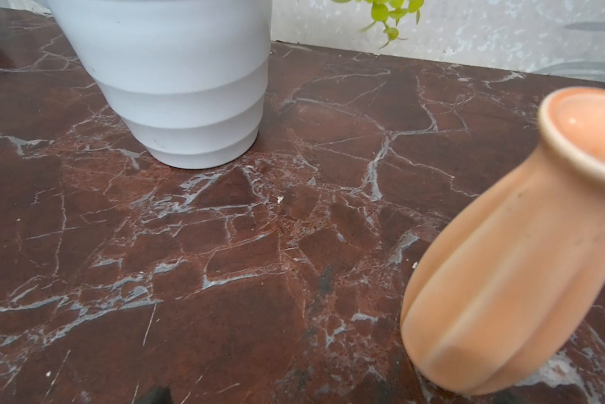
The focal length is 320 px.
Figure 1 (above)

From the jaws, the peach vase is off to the right as seen in the photo.
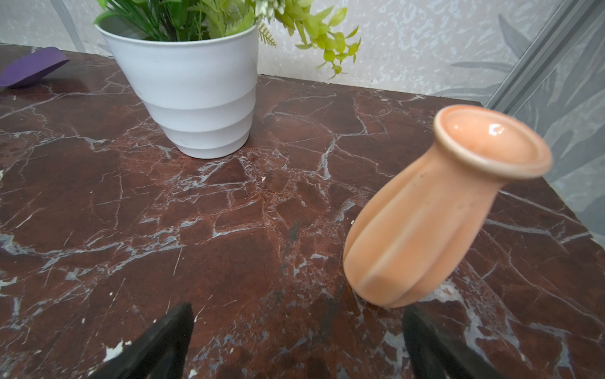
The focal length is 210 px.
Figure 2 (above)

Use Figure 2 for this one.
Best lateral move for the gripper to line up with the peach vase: right.
